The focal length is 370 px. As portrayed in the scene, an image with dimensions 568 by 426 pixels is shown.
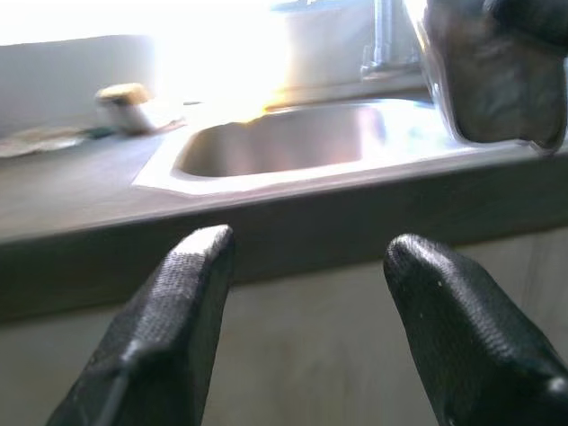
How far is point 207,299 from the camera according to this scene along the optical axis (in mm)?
69

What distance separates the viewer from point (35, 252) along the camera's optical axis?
0.988 ft

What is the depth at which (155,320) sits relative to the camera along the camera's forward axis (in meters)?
0.060

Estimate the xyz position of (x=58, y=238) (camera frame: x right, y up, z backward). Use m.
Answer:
(-0.184, -0.021, -0.299)

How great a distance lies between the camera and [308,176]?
0.333m

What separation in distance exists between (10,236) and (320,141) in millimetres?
618

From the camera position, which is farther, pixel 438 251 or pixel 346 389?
pixel 346 389

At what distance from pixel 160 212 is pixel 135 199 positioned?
57 mm

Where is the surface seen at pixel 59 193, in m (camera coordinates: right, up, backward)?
(-0.245, 0.021, -0.400)

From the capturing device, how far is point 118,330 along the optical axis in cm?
6.1

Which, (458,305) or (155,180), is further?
(155,180)

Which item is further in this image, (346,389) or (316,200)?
(346,389)

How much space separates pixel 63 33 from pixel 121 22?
4.94 inches

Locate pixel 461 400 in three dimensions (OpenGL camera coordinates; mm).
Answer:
(32, -34, -65)

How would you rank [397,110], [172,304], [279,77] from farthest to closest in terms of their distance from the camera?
[279,77], [397,110], [172,304]

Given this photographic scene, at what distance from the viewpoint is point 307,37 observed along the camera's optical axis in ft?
2.594

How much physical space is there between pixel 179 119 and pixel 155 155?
25.4 cm

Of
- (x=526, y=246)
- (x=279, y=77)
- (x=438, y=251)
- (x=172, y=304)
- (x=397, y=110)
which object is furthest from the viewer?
(x=279, y=77)

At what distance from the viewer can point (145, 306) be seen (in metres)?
0.063

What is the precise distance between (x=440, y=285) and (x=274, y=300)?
0.312 meters

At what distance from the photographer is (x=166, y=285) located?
0.067 metres

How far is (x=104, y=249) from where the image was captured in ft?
1.008

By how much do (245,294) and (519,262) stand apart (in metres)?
0.295
